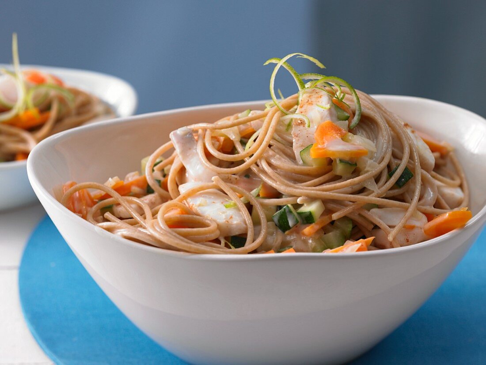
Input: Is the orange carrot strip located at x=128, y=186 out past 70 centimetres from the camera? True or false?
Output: False.
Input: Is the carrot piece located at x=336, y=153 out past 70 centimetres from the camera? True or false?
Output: False.
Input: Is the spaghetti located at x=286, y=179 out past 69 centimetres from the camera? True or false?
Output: False.
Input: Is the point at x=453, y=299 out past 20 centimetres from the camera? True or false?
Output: True.
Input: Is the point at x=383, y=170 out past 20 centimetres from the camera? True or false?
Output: True.
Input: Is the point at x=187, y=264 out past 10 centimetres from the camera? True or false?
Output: True.
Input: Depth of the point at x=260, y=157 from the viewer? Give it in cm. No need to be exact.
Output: 33 centimetres.
